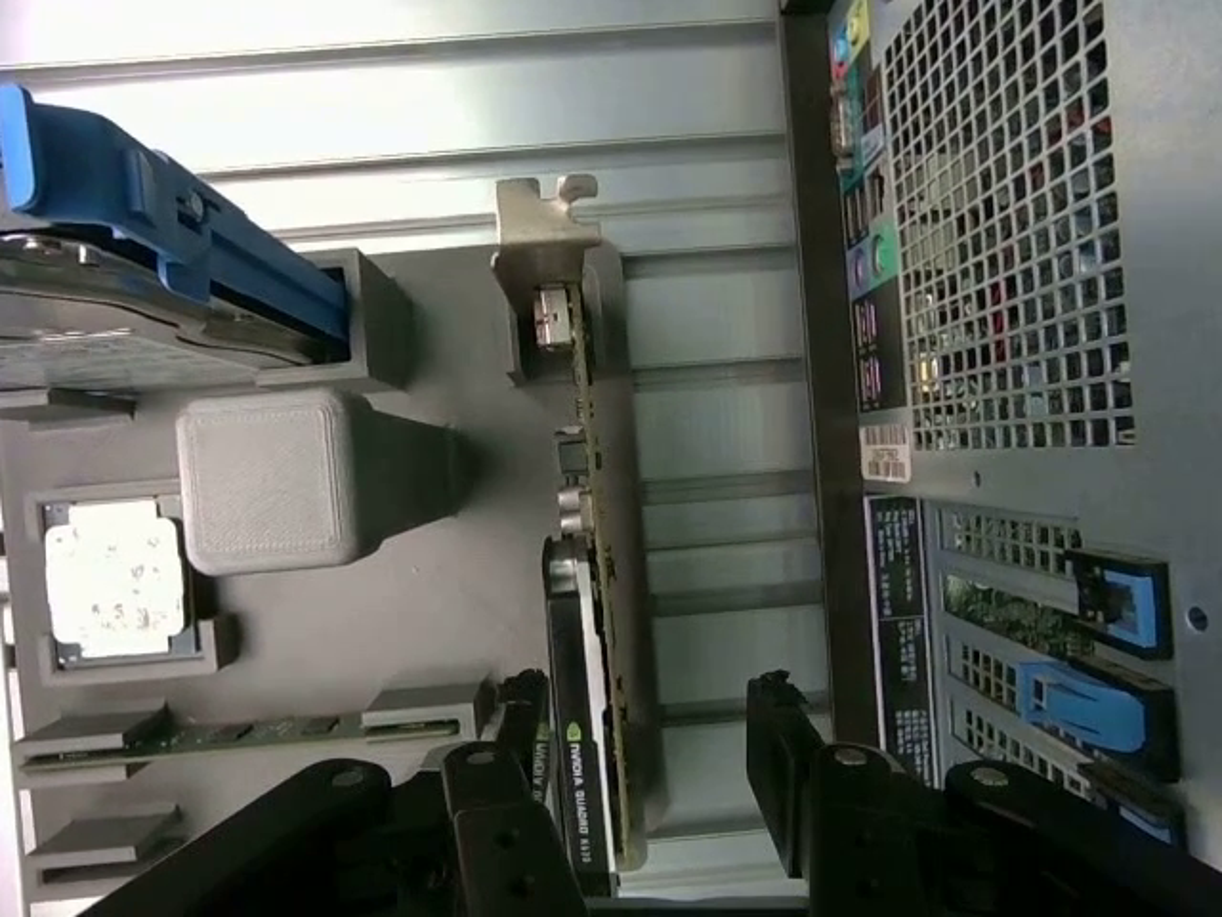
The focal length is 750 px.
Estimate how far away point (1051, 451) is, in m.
0.15
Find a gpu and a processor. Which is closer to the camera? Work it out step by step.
Gpu: pixel (596, 572), depth ≈ 18.5 cm
Processor: pixel (115, 572), depth ≈ 24.0 cm
Compare the depths: 18.5 < 24.0
Closer: gpu
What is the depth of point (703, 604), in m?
0.27
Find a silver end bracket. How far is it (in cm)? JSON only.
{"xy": [552, 237], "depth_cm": 13.9}
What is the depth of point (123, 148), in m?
0.11
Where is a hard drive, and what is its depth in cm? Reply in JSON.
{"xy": [115, 308], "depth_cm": 13.4}
